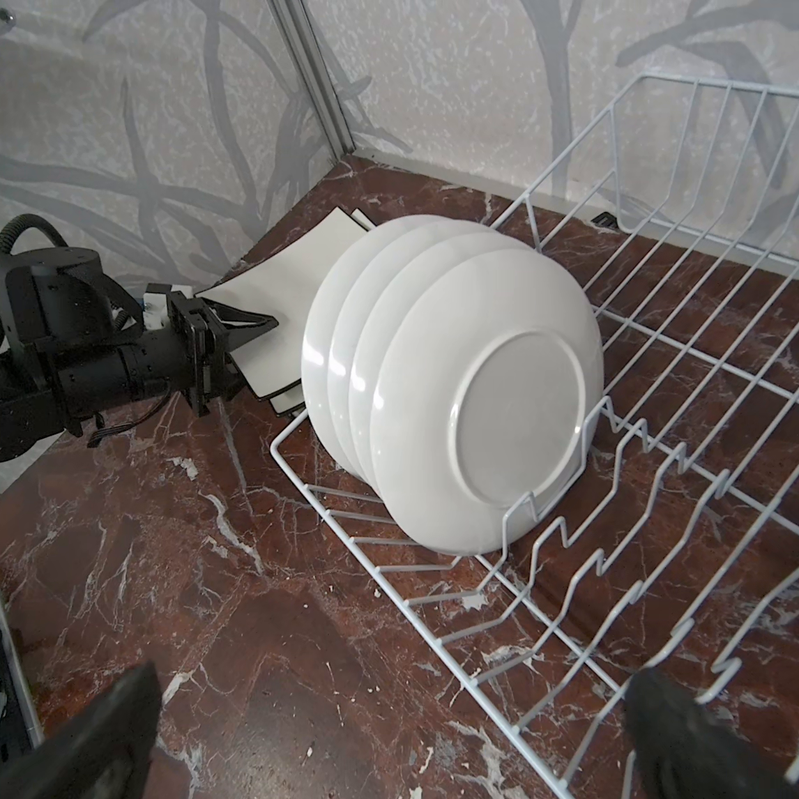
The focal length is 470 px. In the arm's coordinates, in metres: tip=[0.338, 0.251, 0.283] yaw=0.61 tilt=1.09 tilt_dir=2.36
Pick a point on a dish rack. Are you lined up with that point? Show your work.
Dish rack: at (753, 459)
Where the gripper would land if it went straight down: (516, 736)
Gap right in the image ≈ 0.195 m
Gap up in the image ≈ 0.154 m
Image right, in the arm's axes = (cos(yaw), sin(yaw)) = (cos(0.61), sin(0.61)) = (0.820, 0.573)
Image up, in the arm's axes = (-sin(yaw), cos(yaw)) = (-0.573, 0.820)
Move = gap right · image right + gap up · image up = 0.195 · (0.820, 0.573) + 0.154 · (-0.573, 0.820) = (0.072, 0.238) m
Target = tip + move = (0.338, 0.251) + (0.072, 0.238) = (0.410, 0.489) m
Distance to move = √(0.072² + 0.238²) = 0.249 m
Lined up (within 0.02 m)? 0.249 ≥ 0.02, so no
